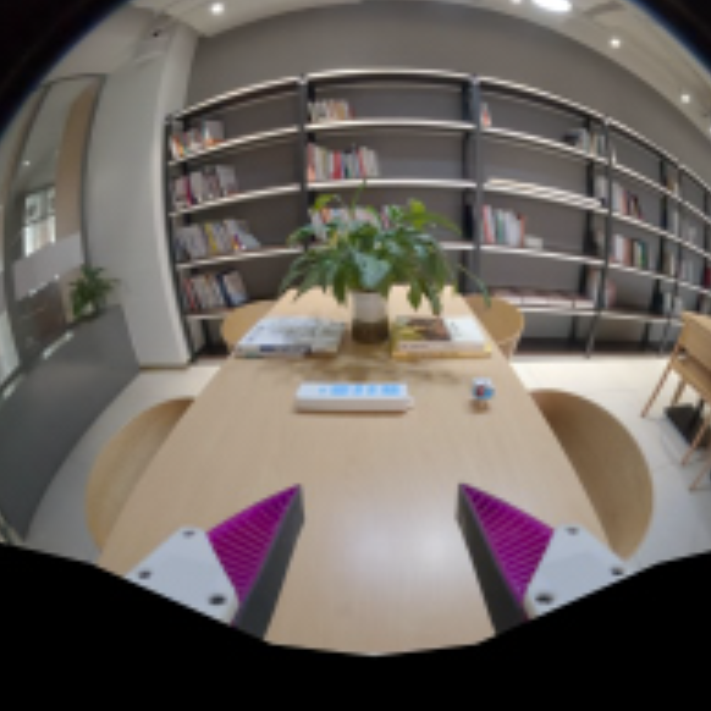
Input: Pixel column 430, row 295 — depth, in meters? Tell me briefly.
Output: The range from the camera to pixel column 430, row 295 is 0.640 m.
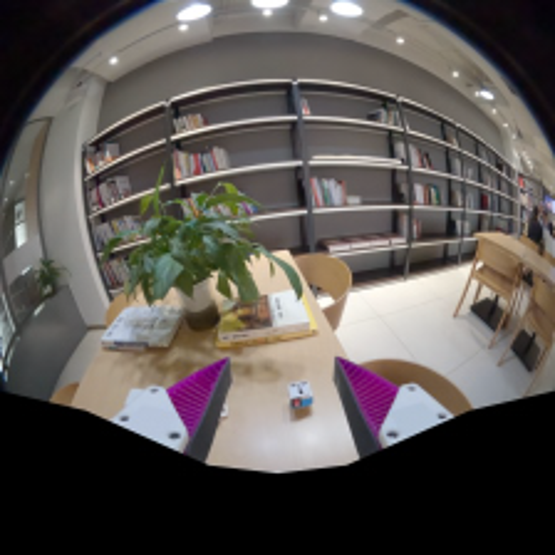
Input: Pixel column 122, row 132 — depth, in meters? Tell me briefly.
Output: The range from the camera to pixel column 122, row 132 is 1.354 m.
